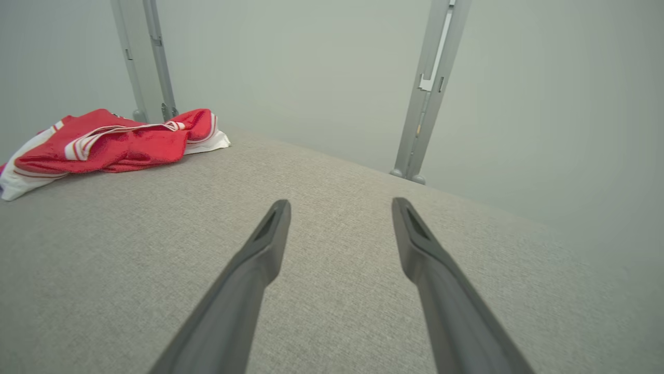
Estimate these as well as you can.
nearest to cam (the surface at x=383, y=161|the surface at x=489, y=66) ... surface at x=489, y=66
the surface at x=553, y=171 distance from viewpoint (cm) ... 57.2
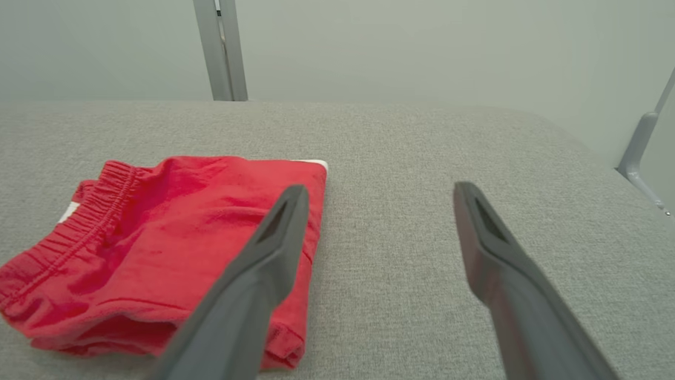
nearest to cam (the surface at x=446, y=346|the surface at x=601, y=262) ... surface at x=446, y=346
the surface at x=432, y=48 distance from viewpoint (cm) ... 73.5
